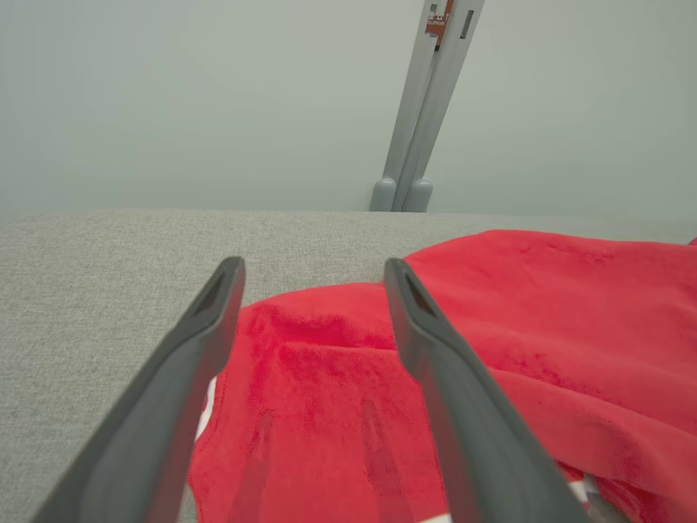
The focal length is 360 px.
[request] Say the depth of the spot at pixel (516, 62).
[A] 0.871 metres
[B] 0.524 metres
[reply] B
[request] what depth is the spot at pixel (413, 51) at
[A] 0.491 metres
[B] 0.309 metres
[C] 0.195 metres
[D] 0.122 metres
[reply] A
[request] need distance the spot at pixel (612, 163) to the spot at pixel (413, 51)
[A] 0.245 metres
[B] 0.443 metres
[reply] B
[request] Tell me how much more distant the spot at pixel (64, 184) is than the spot at pixel (22, 39).
[A] 0.153 metres
[B] 0.240 metres
[C] 0.588 metres
[D] 0.376 metres
[reply] A
